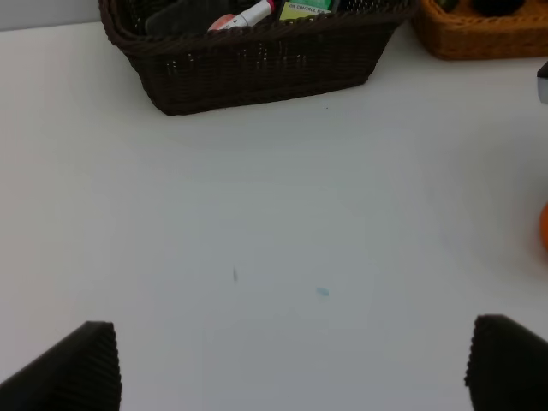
Whether the tiny dark fleck @ (235, 275) is to the gripper's right. Reply YES or NO. Answer: NO
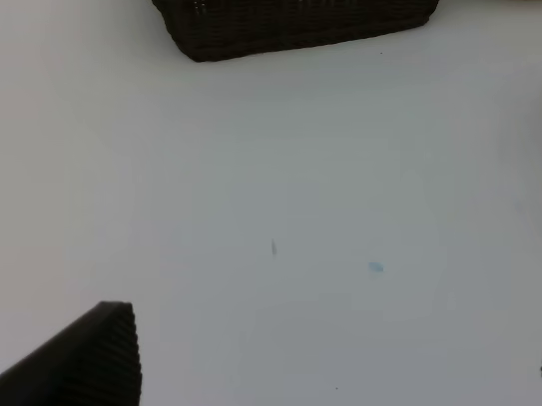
Whether the dark basket @ (300, 8) is to the gripper's right. Reply YES or NO. Answer: NO
